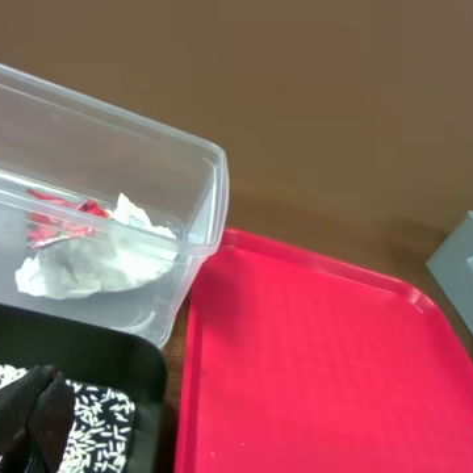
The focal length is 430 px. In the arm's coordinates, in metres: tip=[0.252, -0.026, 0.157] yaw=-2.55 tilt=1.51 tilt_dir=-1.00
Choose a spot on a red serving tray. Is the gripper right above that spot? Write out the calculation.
Red serving tray: at (333, 381)
Spot straight below the gripper: below the image
Gap right in the image ≈ 0.124 m
Gap up in the image ≈ 0.182 m
Image right, in the arm's axes = (cos(yaw), sin(yaw)) = (cos(-2.55), sin(-2.55)) = (-0.830, -0.558)
Image up, in the arm's axes = (-sin(yaw), cos(yaw)) = (0.558, -0.830)
Move = gap right × image right + gap up × image up = 0.124 × (-0.830, -0.558) + 0.182 × (0.558, -0.830) = (-0.001, -0.220) m
Goal = tip + move = (0.252, -0.026) + (-0.001, -0.220) = (0.251, -0.246) m
Distance to move = √((-0.001)² + (-0.220)²) = 0.220 m
Lined up (within 0.02 m)? 0.220 ≥ 0.02, so no
